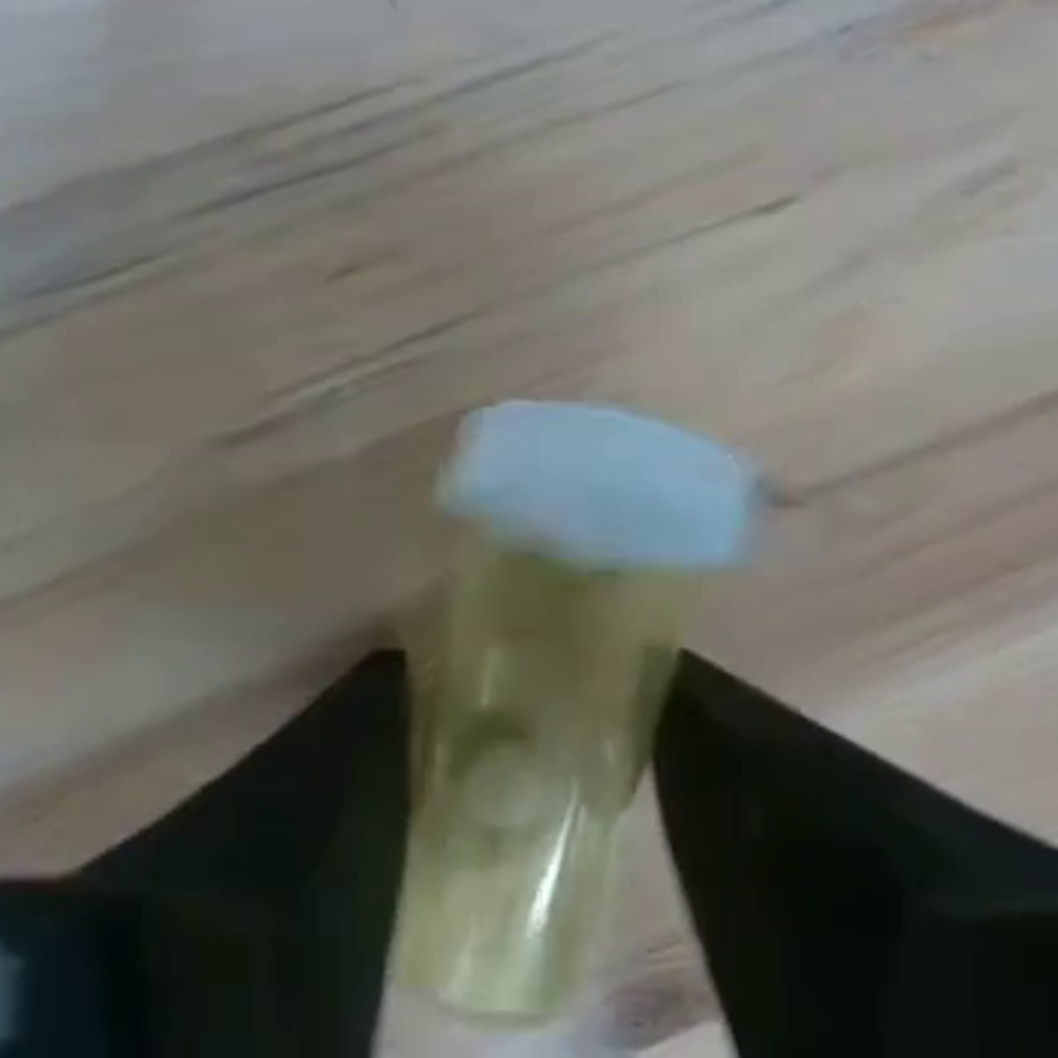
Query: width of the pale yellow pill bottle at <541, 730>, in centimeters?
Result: Roughly 3 cm.
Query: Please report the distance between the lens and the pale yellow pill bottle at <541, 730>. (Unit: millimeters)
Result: I'd say 97 mm.
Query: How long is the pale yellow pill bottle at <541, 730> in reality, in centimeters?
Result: My estimate is 6 cm.
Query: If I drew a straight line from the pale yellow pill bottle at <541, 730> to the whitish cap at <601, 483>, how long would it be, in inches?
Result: Best guess: 1 in.
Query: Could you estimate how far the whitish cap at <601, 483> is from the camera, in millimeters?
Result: 93 mm, roughly.
